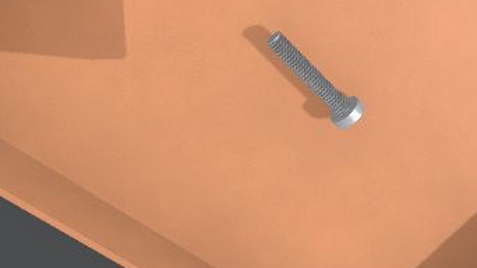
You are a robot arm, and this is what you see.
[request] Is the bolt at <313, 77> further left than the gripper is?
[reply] nope
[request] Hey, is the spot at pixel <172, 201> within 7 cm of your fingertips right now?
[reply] nope
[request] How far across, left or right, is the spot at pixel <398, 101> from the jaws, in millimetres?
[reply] 54 mm right
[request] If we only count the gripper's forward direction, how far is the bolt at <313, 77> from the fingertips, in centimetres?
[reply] around 7.8 cm
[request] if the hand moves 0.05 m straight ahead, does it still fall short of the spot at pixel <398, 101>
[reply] yep
